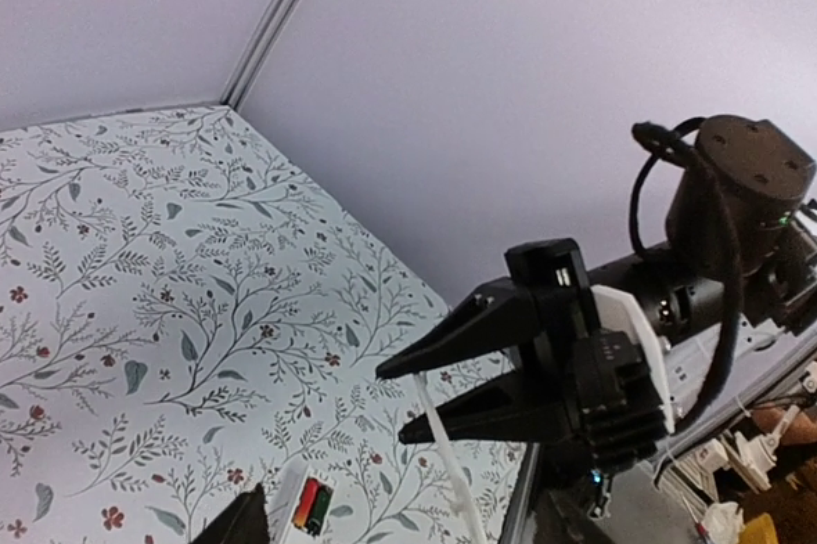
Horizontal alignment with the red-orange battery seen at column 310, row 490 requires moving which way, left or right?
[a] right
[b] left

b

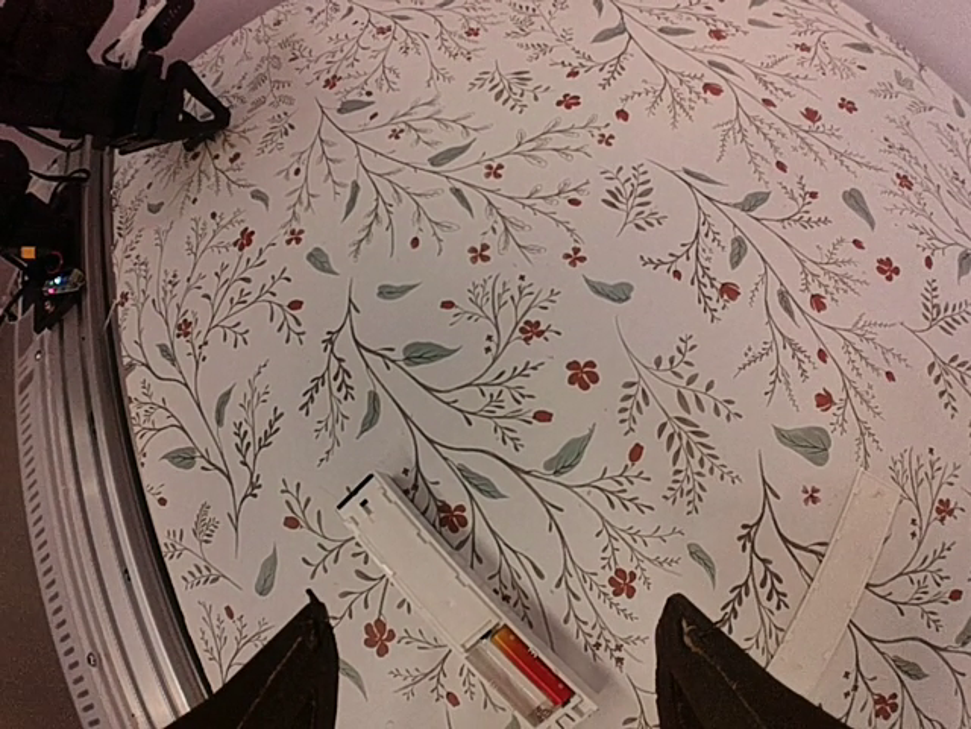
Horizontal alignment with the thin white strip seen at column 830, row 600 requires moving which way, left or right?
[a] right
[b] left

a

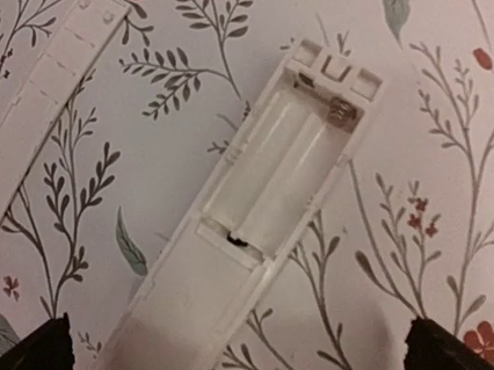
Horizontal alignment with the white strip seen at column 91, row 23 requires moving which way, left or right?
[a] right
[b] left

b

